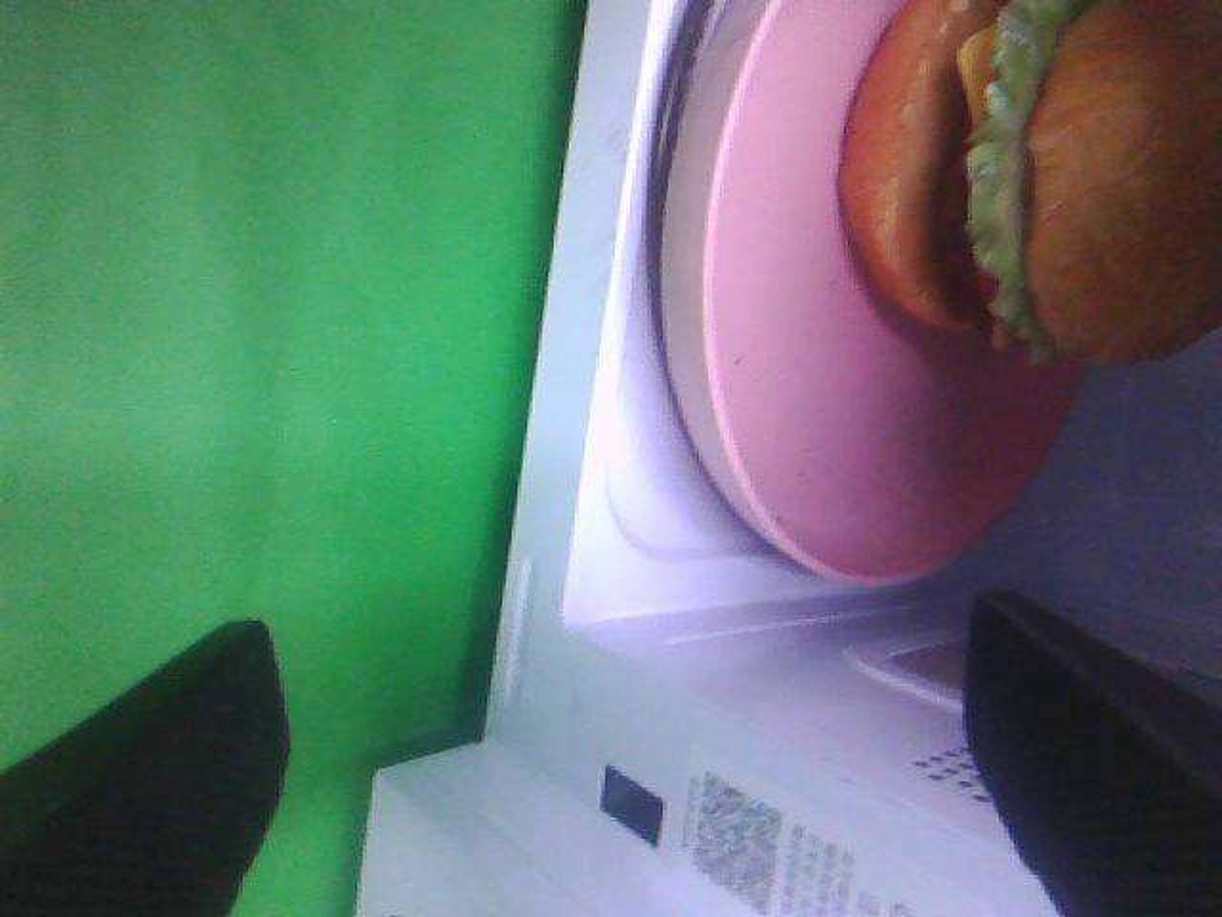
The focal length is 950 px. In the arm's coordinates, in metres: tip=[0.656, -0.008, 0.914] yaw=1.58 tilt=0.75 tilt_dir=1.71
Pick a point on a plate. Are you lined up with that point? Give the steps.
Plate: at (821, 363)
Spot straight below the gripper: (187, 436)
Error right in the image: about 0.169 m
Error up in the image: about 0.002 m
Image right, in the arm's axes = (cos(yaw), sin(yaw)) = (cos(1.58), sin(1.58)) = (-0.009, 1.000)
Image up, in the arm's axes = (-sin(yaw), cos(yaw)) = (-1.000, -0.009)
Move = error right * image right + error up * image up = 0.169 * (-0.009, 1.000) + 0.002 * (-1.000, -0.009) = (-0.004, 0.169) m
New position = tip + move = (0.656, -0.008) + (-0.004, 0.169) = (0.652, 0.161) m
Length of the move = sqrt((-0.004)^2 + 0.169^2) = 0.169 m
Lined up (within 0.02 m)? 0.169 >= 0.02, so no
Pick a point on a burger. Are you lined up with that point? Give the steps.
Burger: at (1043, 172)
Spot straight below the gripper: (187, 436)
Error right in the image: about 0.172 m
Error up in the image: about 0.059 m
Image right, in the arm's axes = (cos(yaw), sin(yaw)) = (cos(1.58), sin(1.58)) = (-0.009, 1.000)
Image up, in the arm's axes = (-sin(yaw), cos(yaw)) = (-1.000, -0.009)
Move = error right * image right + error up * image up = 0.172 * (-0.009, 1.000) + 0.059 * (-1.000, -0.009) = (-0.061, 0.171) m
New position = tip + move = (0.656, -0.008) + (-0.061, 0.171) = (0.595, 0.163) m
Length of the move = sqrt((-0.061)^2 + 0.171^2) = 0.182 m
Lined up (within 0.02 m)? 0.182 >= 0.02, so no
